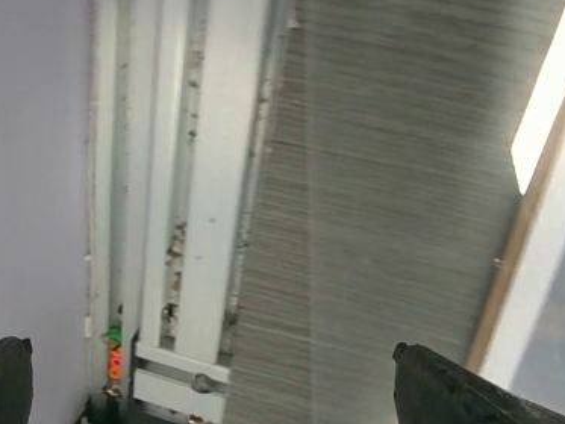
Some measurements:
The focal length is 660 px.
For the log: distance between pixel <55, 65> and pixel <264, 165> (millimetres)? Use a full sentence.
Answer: Measured in 3D, the distance from pixel <55, 65> to pixel <264, 165> is 96 millimeters.
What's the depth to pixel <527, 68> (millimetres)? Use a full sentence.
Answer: The z-distance from the camera to pixel <527, 68> is 204 millimeters.
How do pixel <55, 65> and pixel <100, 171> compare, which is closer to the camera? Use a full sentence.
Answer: Of pixel <55, 65> and pixel <100, 171>, the one in front from the camera's view is pixel <55, 65>.
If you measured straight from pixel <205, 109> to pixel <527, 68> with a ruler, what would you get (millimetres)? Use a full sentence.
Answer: Between pixel <205, 109> and pixel <527, 68>, the distance is 112 millimeters.
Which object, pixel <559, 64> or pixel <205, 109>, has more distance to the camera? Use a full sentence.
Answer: Of pixel <559, 64> and pixel <205, 109>, the more remote from the camera is pixel <205, 109>.
